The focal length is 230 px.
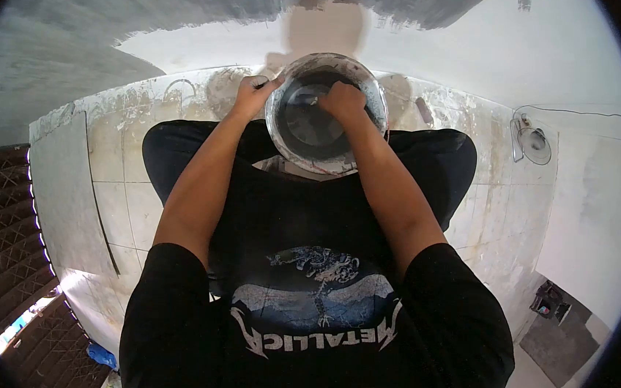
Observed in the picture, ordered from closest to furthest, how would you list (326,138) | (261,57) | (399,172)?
(399,172) → (326,138) → (261,57)

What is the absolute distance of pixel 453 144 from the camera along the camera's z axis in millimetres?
422

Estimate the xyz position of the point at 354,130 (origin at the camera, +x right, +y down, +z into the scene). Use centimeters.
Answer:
(8.4, -11.9, 40.9)

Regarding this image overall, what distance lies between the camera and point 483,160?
102.4 centimetres

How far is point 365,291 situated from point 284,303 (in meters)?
0.10

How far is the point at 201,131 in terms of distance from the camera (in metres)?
0.45

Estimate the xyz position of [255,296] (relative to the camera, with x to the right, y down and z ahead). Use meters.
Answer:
(-0.069, 0.131, 0.260)

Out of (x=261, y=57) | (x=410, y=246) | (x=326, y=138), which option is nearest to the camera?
(x=410, y=246)

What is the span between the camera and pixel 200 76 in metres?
0.85

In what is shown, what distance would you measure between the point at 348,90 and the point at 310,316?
42.7cm

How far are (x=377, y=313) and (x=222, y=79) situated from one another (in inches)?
40.18

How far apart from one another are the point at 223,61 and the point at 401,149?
0.82 meters

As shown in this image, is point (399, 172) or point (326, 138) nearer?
point (399, 172)

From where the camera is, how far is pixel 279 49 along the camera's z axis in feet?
2.38

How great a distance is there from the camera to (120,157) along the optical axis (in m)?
0.87

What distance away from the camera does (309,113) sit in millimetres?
668

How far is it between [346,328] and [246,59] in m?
0.97

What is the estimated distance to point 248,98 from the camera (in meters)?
0.41

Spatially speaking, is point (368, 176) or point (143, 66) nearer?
point (368, 176)

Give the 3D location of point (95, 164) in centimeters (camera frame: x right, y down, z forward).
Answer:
(-125.2, -15.4, 85.0)

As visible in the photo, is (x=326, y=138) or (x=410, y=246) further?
(x=326, y=138)

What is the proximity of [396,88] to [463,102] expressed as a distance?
0.45 metres

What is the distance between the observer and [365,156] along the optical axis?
39.4 cm
